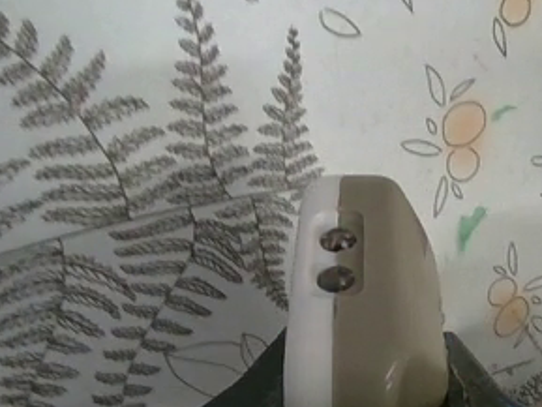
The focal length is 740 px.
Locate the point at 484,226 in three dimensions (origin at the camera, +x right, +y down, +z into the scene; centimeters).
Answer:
(5.5, 0.6, 18.4)

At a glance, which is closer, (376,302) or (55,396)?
(376,302)

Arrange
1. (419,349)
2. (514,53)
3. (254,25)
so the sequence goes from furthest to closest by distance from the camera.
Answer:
(514,53), (254,25), (419,349)

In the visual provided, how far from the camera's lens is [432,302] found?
0.107 m

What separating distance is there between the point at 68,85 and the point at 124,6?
17 mm

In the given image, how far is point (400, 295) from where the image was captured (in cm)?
9.8

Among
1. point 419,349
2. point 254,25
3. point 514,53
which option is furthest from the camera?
point 514,53

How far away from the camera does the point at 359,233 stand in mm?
106

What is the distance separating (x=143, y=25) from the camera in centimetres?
13.8

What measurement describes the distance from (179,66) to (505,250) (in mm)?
99

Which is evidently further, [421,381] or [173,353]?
[173,353]

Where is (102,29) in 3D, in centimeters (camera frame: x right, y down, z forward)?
(-2.9, -3.0, 13.6)

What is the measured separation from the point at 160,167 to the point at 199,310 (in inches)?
1.28

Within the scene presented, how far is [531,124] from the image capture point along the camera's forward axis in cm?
18.0

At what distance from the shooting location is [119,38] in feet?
0.451

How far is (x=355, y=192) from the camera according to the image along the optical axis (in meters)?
0.112

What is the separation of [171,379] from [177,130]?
54 mm

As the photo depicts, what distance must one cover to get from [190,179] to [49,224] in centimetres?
2.7

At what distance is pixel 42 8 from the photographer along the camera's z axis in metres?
0.131

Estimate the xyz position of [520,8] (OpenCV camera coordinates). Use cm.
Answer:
(5.8, -4.6, 16.9)

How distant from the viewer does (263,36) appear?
0.484ft

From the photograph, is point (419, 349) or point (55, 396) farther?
point (55, 396)
